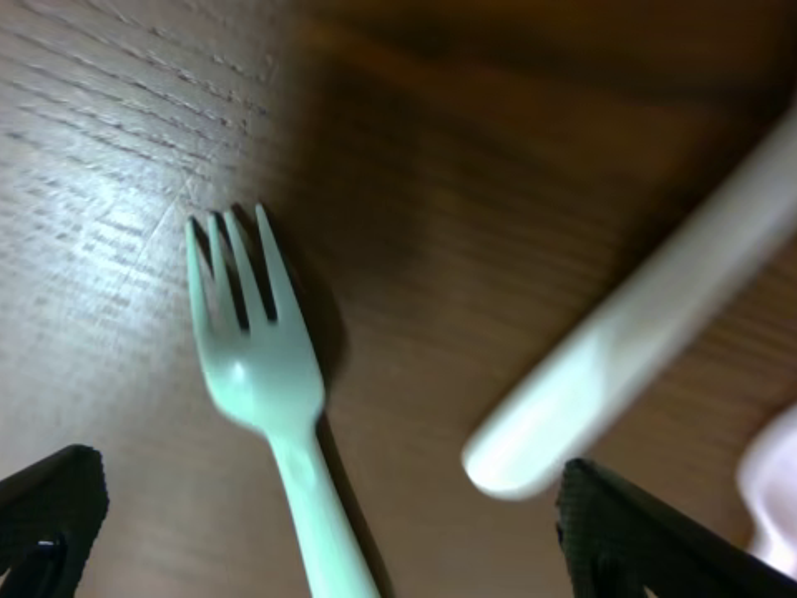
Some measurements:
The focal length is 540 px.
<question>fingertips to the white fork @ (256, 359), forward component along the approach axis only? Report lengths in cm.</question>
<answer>2.6</answer>
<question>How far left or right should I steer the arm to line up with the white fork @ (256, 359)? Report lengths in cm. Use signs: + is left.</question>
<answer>1.5</answer>
